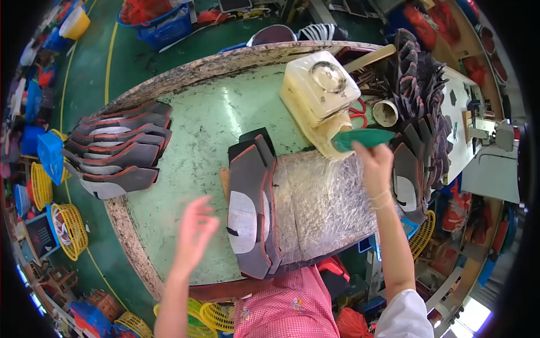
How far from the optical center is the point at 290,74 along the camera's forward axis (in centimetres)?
28.4

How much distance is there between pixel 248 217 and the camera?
1.094 ft

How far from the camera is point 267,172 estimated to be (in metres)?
0.354

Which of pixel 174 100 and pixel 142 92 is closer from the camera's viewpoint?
pixel 142 92

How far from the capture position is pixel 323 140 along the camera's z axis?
339 mm

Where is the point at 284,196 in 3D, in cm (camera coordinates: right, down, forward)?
(4.3, 6.2, 37.0)

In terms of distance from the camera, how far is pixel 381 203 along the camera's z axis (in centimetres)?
26.0

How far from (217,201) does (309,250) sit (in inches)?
10.03

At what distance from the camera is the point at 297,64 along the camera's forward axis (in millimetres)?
266

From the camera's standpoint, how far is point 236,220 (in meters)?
0.331

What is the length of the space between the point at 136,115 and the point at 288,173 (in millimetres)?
386

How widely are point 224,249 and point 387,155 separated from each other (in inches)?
16.46

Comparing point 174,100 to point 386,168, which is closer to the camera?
point 386,168

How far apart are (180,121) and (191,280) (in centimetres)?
43.5

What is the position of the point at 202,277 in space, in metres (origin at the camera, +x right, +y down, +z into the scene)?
(-0.176, 0.312, 0.401)

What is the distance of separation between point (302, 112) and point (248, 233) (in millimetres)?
262

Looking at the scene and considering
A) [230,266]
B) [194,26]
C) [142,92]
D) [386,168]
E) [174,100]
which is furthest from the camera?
[194,26]

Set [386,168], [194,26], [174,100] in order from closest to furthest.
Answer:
[386,168] → [174,100] → [194,26]

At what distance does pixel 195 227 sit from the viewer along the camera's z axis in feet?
0.896

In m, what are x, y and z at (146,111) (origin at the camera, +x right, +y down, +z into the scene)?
(-0.280, -0.134, 0.332)

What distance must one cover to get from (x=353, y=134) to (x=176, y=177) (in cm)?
39.3

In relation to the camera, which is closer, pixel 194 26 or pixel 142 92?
pixel 142 92

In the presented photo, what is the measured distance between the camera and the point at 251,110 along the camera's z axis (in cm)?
38.1
